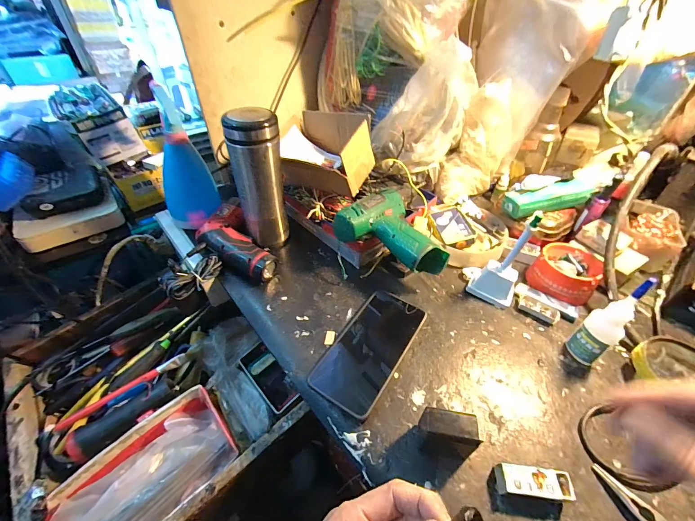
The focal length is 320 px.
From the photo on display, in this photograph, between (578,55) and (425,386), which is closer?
(425,386)

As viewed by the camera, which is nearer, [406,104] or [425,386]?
[425,386]

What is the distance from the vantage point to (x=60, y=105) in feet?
1.762

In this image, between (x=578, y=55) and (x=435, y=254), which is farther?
(x=578, y=55)

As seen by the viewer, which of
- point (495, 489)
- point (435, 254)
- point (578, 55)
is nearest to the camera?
point (495, 489)

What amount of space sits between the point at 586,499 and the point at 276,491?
603 mm

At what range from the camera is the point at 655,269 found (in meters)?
0.487

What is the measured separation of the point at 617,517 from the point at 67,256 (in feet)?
2.490

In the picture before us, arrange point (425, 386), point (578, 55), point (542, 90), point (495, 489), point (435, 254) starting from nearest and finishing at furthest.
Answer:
point (495, 489), point (425, 386), point (435, 254), point (578, 55), point (542, 90)

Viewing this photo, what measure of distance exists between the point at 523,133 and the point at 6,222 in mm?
856

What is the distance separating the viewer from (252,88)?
1.899 feet

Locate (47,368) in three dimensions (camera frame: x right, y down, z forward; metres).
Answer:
(-0.459, 0.166, 0.485)

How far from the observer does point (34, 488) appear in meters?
0.367

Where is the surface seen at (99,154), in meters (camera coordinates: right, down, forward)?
(-0.402, -0.172, 0.513)

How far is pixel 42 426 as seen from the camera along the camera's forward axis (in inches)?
17.93

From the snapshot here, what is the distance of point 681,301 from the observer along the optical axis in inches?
17.39

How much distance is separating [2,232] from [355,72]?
635 millimetres

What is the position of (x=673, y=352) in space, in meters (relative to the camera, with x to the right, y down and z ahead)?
(0.398, 0.113, 0.387)

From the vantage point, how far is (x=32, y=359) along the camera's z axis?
1.703ft

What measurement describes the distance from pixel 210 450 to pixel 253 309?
18.4 cm

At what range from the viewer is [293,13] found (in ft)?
1.862

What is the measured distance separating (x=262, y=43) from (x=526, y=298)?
601 mm

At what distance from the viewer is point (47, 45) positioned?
174.7 cm
